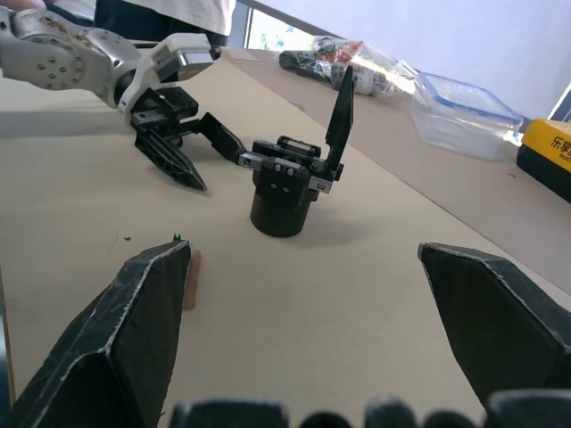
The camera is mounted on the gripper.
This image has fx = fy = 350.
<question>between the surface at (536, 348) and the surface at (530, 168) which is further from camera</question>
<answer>surface at (530, 168)</answer>
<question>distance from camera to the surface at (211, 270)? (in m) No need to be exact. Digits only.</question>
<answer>0.24</answer>
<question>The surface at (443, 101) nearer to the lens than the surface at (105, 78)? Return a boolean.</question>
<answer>False</answer>
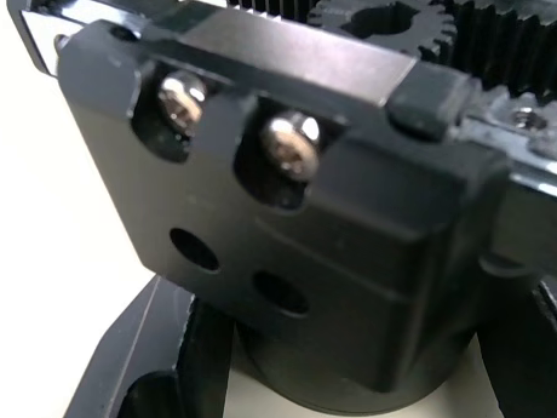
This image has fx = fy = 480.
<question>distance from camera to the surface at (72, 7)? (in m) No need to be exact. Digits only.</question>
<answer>0.06</answer>
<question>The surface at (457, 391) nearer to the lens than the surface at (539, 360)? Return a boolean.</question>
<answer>False</answer>
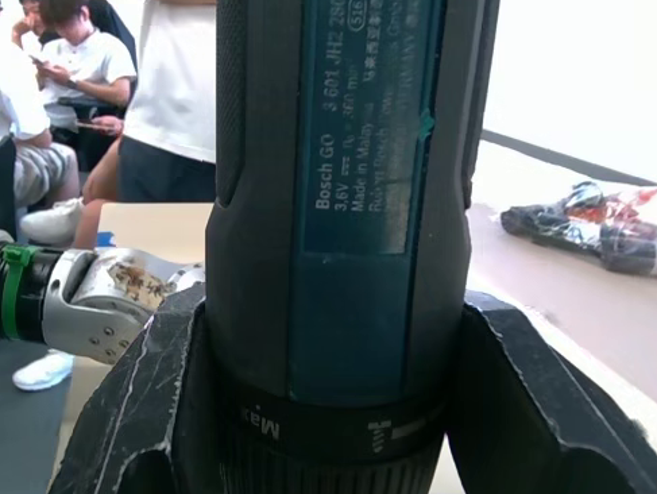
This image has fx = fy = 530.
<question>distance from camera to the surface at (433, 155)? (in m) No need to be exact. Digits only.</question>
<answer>0.06</answer>
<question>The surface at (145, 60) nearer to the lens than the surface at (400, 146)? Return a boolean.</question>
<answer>False</answer>
